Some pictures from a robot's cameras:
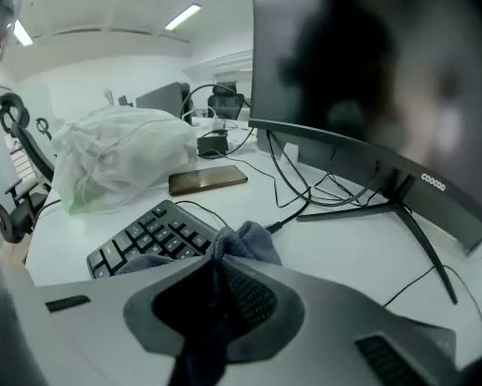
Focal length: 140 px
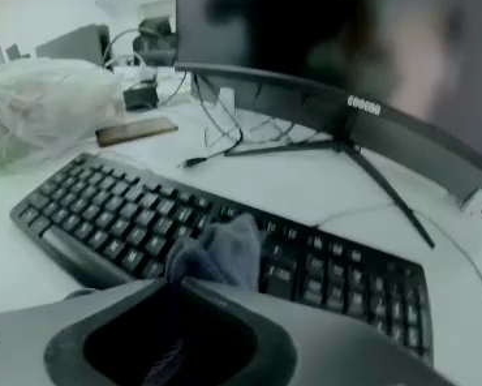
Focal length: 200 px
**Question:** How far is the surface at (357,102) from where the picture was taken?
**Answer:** About 9.4 inches from the camera.

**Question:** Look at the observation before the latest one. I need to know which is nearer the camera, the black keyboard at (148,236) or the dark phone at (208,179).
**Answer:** The black keyboard, it seems.

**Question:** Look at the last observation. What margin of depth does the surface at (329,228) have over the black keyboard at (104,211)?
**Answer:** 2.6 inches, approximately.

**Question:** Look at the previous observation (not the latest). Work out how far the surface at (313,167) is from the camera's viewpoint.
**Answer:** Its depth is about 13.1 inches.

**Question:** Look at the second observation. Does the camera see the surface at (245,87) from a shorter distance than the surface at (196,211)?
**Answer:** No.

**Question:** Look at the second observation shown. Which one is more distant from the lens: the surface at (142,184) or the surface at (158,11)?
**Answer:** Farther: the surface at (158,11)

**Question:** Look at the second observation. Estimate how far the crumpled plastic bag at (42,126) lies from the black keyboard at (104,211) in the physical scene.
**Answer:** Around 8.5 inches, point to point.

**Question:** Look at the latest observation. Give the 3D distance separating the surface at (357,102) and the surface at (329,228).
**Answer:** I'd say 6.4 inches.

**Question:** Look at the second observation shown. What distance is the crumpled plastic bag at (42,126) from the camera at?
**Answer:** I'd say 7.6 inches.

